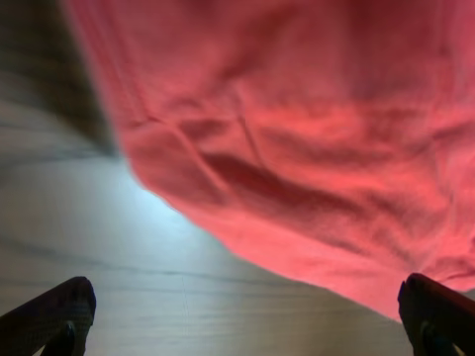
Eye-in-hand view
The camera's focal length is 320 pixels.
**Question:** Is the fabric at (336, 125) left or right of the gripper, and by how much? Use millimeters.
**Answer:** 38mm to the right

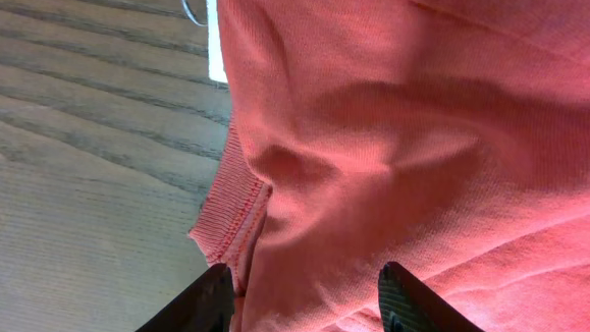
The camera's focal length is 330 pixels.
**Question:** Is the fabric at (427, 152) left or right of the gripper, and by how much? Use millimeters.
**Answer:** 38mm to the right

